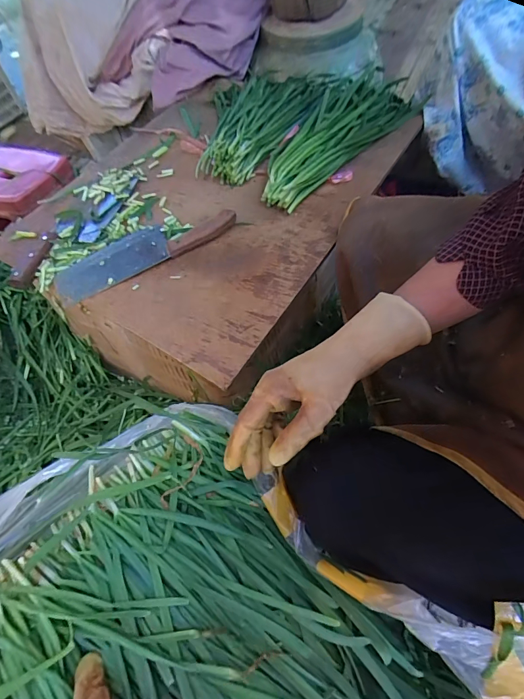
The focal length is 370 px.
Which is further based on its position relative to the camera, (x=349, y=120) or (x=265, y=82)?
(x=265, y=82)

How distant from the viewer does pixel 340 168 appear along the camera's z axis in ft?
2.059

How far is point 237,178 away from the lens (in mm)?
663

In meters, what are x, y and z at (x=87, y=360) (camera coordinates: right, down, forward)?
(-0.364, 0.023, 0.789)

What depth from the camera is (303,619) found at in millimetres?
310

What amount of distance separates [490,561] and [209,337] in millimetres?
372

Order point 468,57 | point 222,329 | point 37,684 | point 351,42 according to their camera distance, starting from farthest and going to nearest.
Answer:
point 351,42 → point 468,57 → point 222,329 → point 37,684

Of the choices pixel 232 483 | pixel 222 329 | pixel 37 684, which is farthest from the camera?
pixel 222 329

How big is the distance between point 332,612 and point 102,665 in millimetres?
184

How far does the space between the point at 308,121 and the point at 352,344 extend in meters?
0.554

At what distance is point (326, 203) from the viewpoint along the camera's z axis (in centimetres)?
60.6

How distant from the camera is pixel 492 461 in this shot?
1.048 ft

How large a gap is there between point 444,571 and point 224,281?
428 mm

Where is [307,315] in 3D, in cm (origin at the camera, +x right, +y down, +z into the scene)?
(9.0, -6.7, 74.3)

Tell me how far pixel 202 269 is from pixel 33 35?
107.0cm

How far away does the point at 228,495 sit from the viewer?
14.32 inches

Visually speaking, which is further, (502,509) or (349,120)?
(349,120)

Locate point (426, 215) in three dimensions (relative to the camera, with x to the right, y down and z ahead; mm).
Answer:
(194, -158, 436)

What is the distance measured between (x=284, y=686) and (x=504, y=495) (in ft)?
0.723

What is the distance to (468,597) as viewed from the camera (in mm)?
295

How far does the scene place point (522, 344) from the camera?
12.10 inches

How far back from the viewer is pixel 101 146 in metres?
1.397
